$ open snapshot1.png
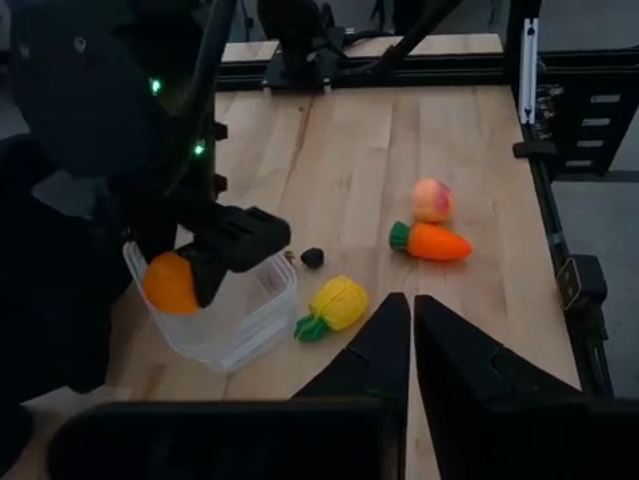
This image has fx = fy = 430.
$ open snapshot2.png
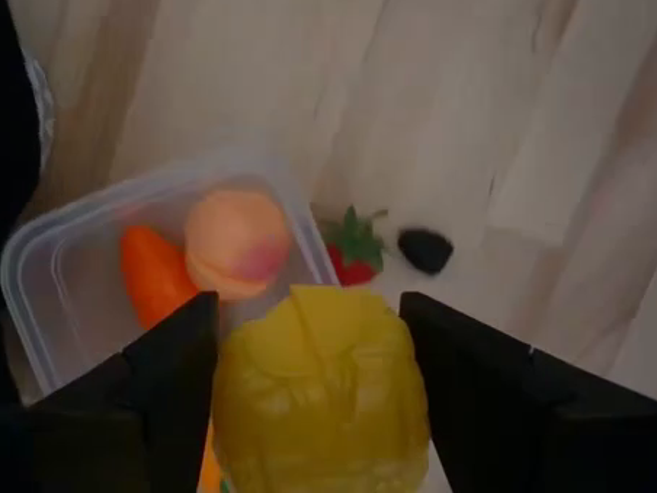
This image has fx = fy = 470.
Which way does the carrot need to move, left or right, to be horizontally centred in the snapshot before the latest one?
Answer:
left
